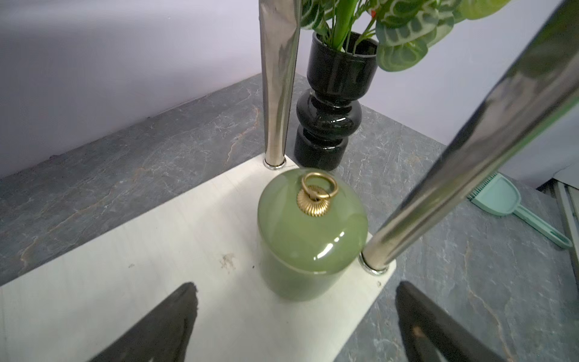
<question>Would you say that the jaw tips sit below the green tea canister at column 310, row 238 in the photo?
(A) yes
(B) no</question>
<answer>A</answer>
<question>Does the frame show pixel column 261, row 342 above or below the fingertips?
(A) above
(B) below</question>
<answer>B</answer>
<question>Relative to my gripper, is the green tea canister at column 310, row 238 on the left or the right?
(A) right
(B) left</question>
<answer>A</answer>
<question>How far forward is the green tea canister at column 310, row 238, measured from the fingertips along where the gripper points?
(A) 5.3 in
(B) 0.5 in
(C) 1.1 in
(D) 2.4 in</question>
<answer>C</answer>
